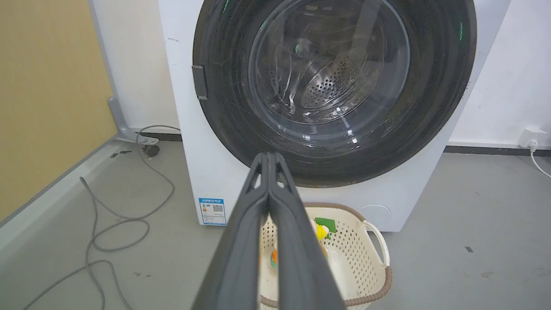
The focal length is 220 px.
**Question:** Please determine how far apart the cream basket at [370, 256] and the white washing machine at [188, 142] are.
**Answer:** About 49.4 cm.

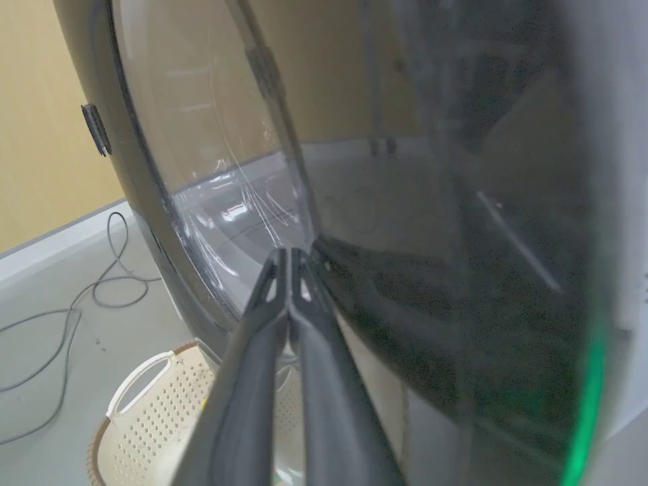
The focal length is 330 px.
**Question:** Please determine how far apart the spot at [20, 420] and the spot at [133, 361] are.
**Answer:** About 22.1 cm.

